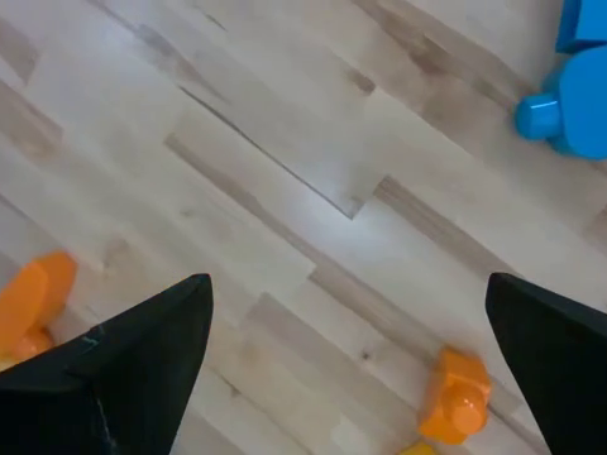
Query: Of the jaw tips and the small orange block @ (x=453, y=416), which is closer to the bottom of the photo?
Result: The small orange block @ (x=453, y=416) is nearer the bottom of the photo than the jaw tips.
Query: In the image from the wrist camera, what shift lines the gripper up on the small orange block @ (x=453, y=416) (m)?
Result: It needs 0.073m to the right and 0.149m down.
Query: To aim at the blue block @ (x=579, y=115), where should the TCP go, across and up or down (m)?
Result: 0.140m to the right and 0.031m up should do it.
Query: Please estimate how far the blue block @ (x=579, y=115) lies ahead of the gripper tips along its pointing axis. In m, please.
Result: 0.149m from the fingertips.
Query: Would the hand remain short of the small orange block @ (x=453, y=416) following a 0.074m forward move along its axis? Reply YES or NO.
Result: YES.
